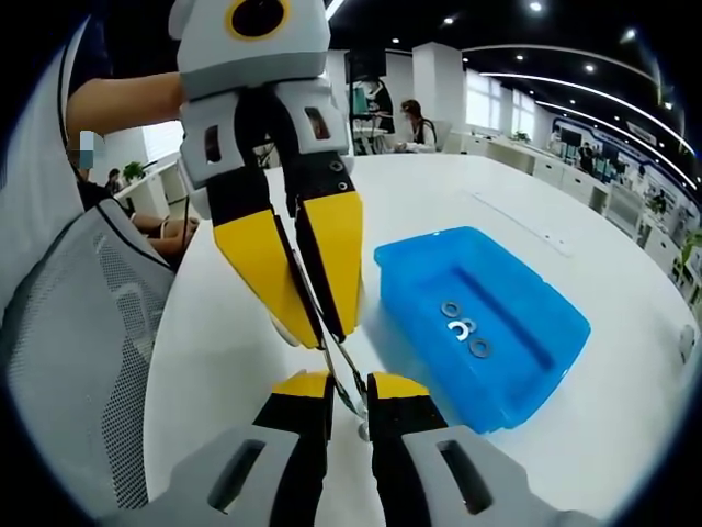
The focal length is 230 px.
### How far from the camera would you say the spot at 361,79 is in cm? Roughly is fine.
Around 148 centimetres.

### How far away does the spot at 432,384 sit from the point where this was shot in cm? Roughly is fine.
Around 15 centimetres.

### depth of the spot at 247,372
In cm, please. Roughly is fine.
Around 16 centimetres.

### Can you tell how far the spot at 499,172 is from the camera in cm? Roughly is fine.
Around 68 centimetres.

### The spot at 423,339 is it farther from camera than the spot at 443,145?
No.

